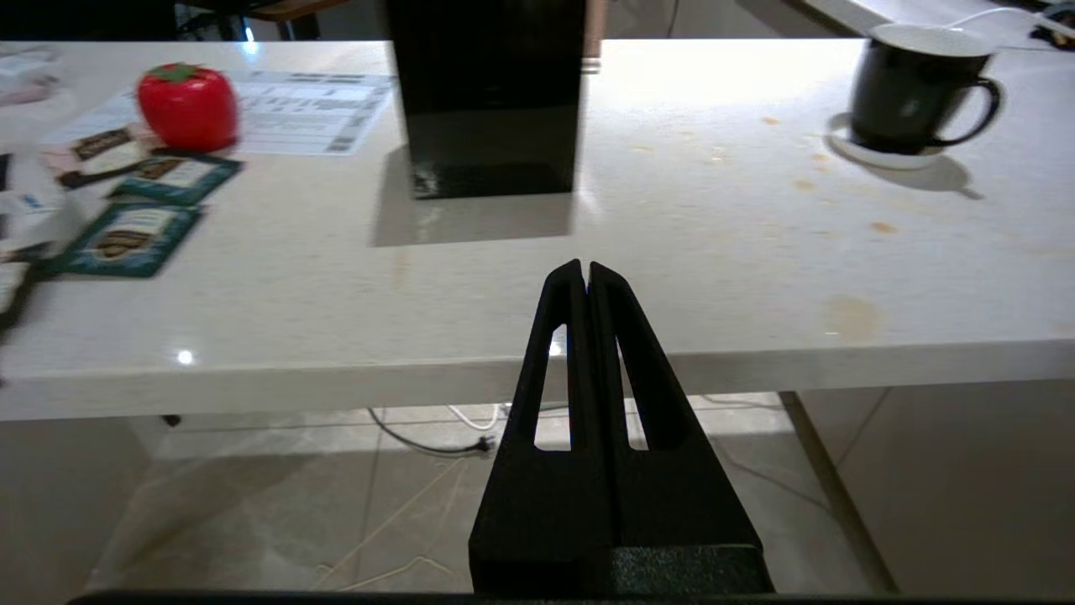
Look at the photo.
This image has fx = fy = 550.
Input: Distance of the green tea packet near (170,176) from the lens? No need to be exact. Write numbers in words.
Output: forty-five centimetres
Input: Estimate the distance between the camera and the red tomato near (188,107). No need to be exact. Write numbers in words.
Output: forty-six centimetres
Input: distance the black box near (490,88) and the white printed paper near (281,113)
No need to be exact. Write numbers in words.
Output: thirty centimetres
